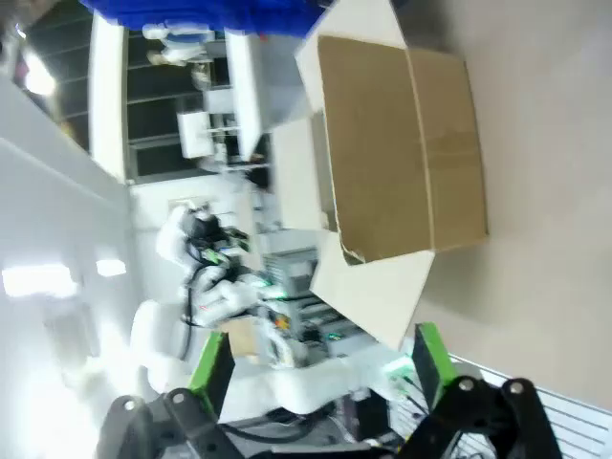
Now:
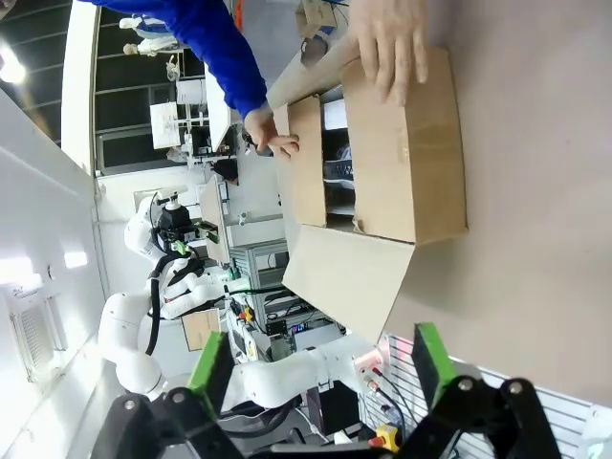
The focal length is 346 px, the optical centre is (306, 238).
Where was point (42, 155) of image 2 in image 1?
[74, 165]
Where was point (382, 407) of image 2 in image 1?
[414, 415]
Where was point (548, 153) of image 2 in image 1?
[564, 157]
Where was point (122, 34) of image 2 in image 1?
[150, 45]
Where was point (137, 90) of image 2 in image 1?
[168, 99]
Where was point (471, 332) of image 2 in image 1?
[494, 338]
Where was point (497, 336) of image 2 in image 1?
[519, 342]
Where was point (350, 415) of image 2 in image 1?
[382, 423]
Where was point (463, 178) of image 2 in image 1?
[483, 184]
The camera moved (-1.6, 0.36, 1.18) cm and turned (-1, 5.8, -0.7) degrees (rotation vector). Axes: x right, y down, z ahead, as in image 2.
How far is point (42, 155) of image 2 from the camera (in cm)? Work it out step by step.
Same point in image 1: (74, 165)
Lens distortion: too large to triangulate
Estimated depth ~ 246.2 cm
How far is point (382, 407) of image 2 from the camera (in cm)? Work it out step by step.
Same point in image 1: (414, 415)
Lens distortion: too large to triangulate
Estimated depth ~ 92.3 cm
